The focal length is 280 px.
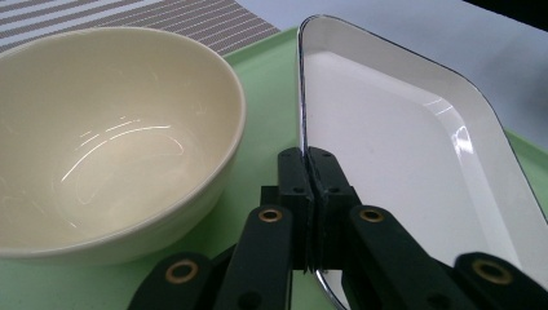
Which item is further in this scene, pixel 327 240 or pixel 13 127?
pixel 13 127

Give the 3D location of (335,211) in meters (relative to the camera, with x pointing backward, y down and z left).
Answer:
(-0.076, 0.015, -0.016)

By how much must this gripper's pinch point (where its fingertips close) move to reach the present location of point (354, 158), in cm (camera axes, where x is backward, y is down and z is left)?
(-6.1, -0.5, -4.0)

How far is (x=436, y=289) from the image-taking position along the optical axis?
47mm

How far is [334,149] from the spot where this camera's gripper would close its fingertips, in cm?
6.8

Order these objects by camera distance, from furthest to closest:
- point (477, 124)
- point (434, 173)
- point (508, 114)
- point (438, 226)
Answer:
point (508, 114)
point (477, 124)
point (434, 173)
point (438, 226)

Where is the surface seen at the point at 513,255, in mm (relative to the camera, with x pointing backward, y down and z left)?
(-155, 56, -133)

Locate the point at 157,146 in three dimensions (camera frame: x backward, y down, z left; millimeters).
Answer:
(-184, -6, 77)

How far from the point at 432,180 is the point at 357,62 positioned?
0.370 feet

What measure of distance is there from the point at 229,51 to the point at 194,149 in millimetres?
120

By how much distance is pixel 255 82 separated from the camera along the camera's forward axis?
233 mm

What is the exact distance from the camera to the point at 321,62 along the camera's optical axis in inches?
8.71

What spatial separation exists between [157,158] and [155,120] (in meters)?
0.028

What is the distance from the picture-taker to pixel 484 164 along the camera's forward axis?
0.192 metres

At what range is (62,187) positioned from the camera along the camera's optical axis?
6.34 inches

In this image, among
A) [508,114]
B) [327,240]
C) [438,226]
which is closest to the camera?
[327,240]

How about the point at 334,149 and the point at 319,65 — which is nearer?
the point at 334,149

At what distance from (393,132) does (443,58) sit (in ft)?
0.484

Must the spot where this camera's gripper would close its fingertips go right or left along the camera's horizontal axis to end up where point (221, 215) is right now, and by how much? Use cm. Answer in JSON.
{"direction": "left", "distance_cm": 4.0}

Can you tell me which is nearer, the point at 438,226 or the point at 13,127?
the point at 13,127

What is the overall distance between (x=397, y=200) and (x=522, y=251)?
0.069 meters

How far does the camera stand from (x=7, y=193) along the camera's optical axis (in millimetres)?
127

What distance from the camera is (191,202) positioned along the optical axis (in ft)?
0.355

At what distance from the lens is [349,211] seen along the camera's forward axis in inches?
2.83

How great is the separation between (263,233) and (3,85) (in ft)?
0.483

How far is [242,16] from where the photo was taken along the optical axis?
30.2 centimetres

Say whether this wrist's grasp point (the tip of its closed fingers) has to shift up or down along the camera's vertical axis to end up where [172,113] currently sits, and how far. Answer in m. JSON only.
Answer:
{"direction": "up", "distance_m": 0.035}
